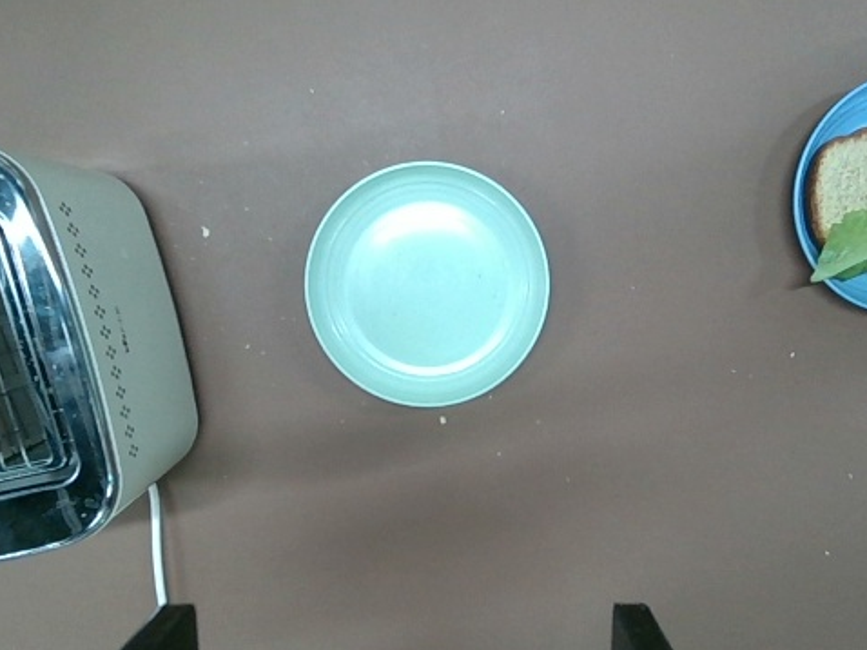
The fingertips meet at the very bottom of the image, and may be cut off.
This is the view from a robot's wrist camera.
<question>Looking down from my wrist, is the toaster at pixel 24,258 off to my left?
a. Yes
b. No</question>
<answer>a</answer>
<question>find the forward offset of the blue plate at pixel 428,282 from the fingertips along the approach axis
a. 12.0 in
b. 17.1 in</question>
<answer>b</answer>
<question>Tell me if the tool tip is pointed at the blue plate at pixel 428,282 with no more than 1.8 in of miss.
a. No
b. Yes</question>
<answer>a</answer>
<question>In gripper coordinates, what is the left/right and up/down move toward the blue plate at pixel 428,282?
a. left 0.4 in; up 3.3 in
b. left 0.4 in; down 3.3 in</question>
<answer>a</answer>
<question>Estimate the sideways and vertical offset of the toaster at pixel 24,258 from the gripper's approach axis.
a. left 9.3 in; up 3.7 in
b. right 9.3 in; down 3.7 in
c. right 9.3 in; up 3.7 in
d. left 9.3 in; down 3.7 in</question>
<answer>a</answer>
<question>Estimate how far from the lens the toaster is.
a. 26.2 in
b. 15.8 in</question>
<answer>b</answer>
